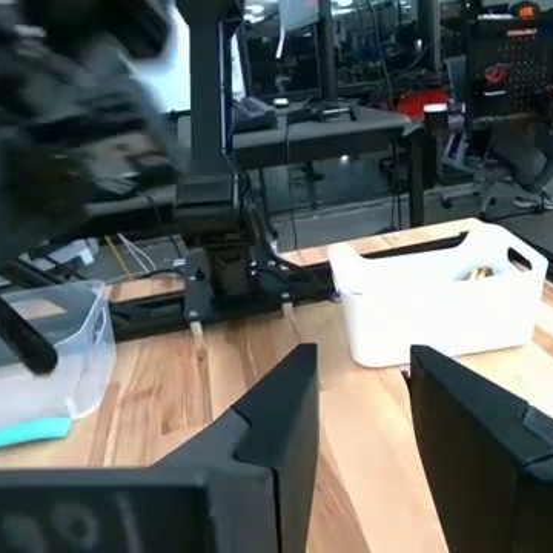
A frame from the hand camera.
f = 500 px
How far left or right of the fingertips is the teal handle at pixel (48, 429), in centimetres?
left: 24.4 cm
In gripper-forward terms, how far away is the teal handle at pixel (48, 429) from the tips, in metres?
approximately 0.250 m
